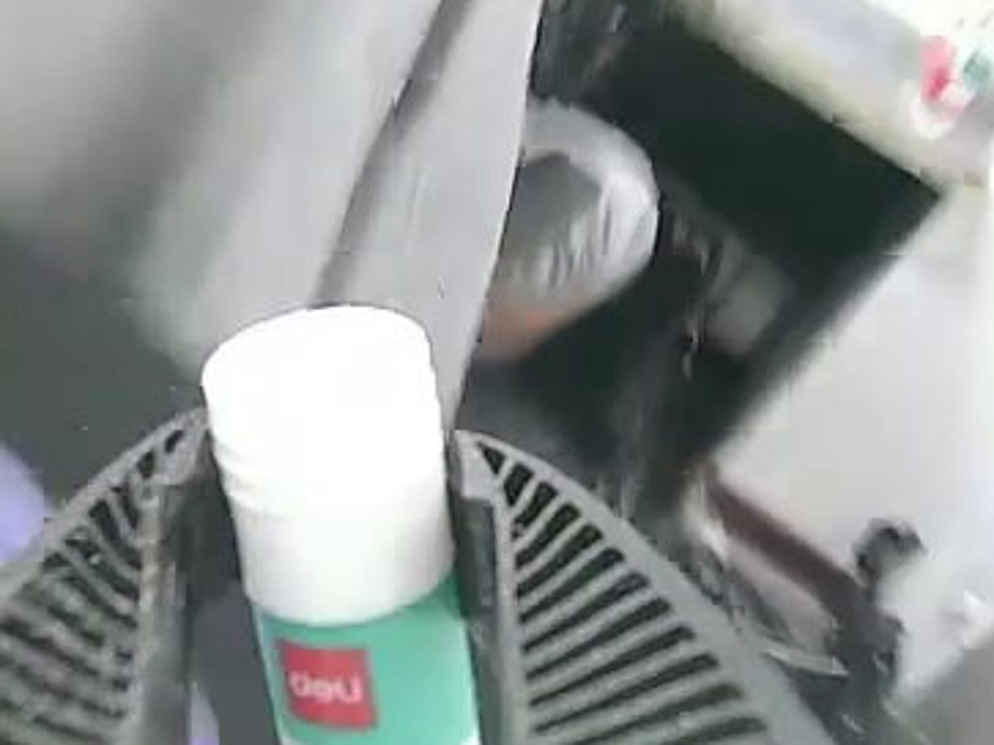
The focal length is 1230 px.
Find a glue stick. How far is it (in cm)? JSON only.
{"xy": [324, 420], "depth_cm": 12.1}
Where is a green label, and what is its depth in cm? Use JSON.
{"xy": [373, 699], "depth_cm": 13.0}
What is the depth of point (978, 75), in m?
1.64
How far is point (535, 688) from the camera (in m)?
0.10
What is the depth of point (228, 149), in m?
0.60
